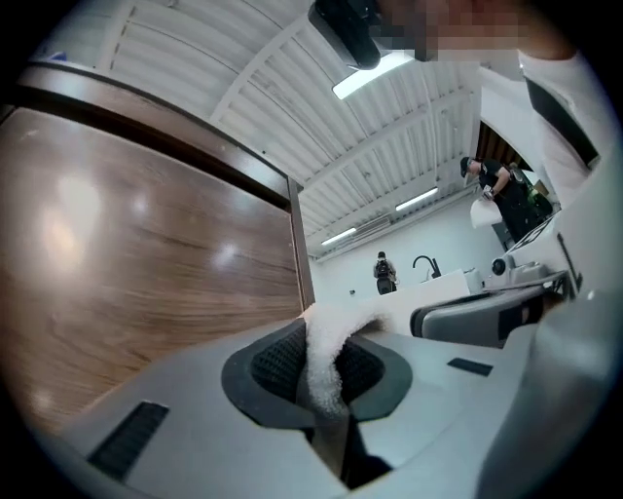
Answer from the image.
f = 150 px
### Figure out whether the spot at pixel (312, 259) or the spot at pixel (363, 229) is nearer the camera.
The spot at pixel (363, 229)

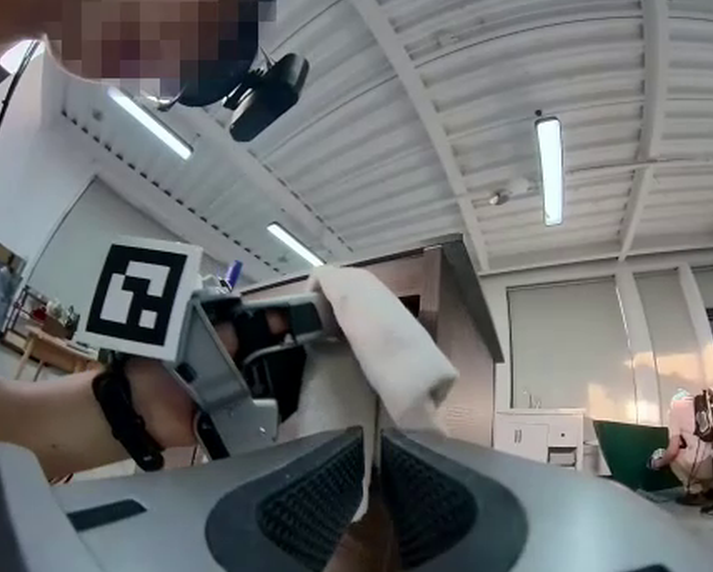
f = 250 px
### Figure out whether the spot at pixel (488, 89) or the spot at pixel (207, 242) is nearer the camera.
The spot at pixel (488, 89)

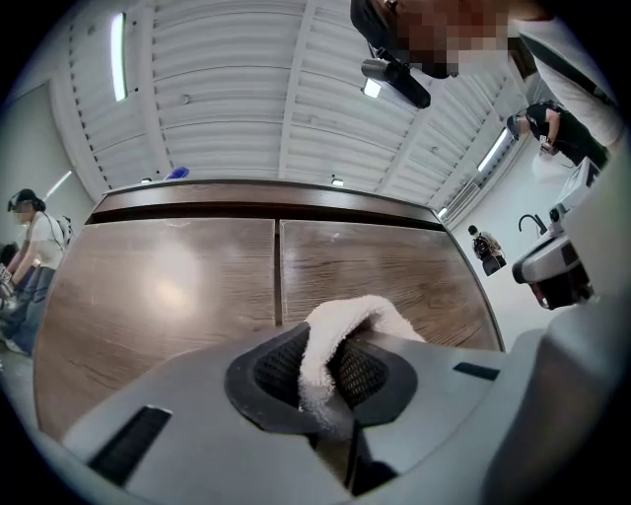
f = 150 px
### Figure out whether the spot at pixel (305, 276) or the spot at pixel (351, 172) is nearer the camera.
The spot at pixel (305, 276)

